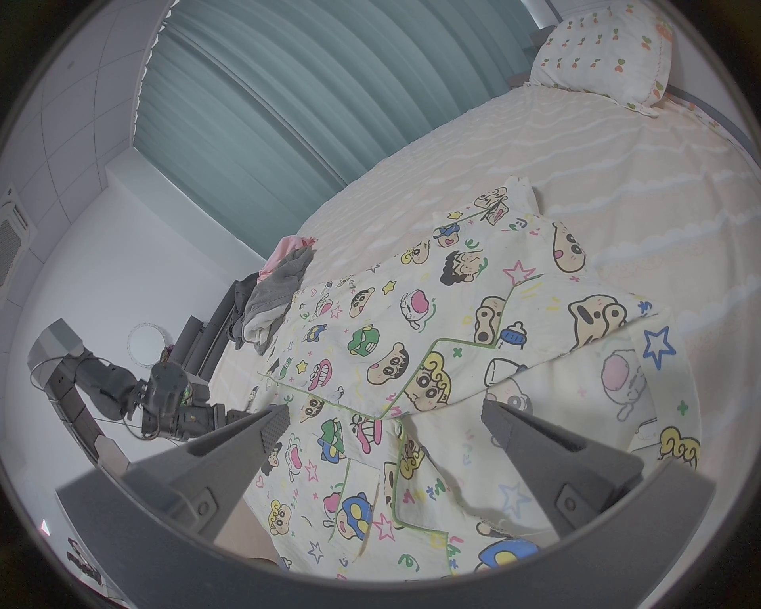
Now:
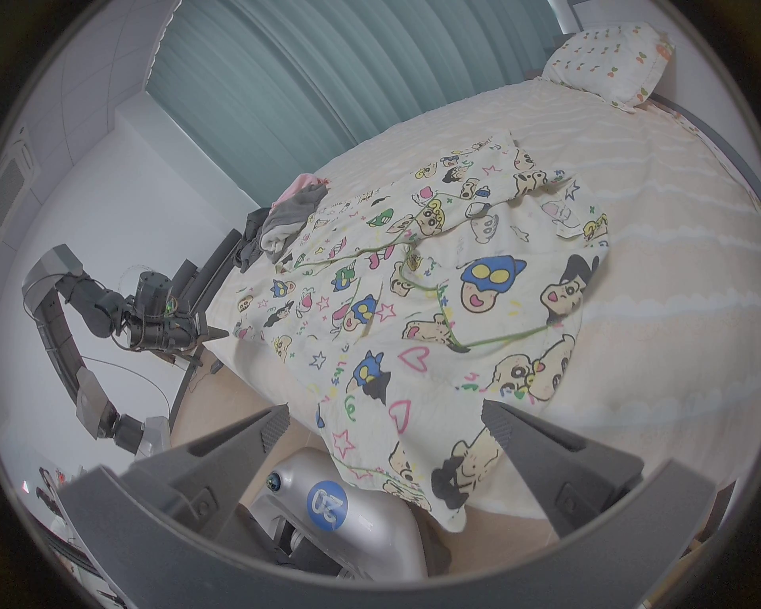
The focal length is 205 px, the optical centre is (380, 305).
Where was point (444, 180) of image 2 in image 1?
[442, 279]
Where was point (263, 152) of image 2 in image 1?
[254, 203]
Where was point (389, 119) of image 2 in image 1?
[375, 155]
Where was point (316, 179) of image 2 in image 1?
[300, 241]
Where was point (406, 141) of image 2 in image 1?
[392, 186]
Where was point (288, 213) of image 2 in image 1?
[269, 295]
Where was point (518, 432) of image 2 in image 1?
on the gripper
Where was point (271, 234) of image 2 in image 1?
[253, 324]
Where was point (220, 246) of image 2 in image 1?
[221, 304]
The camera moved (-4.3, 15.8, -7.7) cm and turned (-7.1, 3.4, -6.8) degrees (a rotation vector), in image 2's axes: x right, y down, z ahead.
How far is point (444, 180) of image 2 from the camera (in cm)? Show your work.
Same point in image 1: (442, 279)
Lens distortion: too large to triangulate
Depth by eye ≈ 29.7 cm
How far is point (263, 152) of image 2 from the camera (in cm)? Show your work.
Same point in image 1: (254, 203)
Lens distortion: too large to triangulate
Depth by eye ≈ 159.2 cm
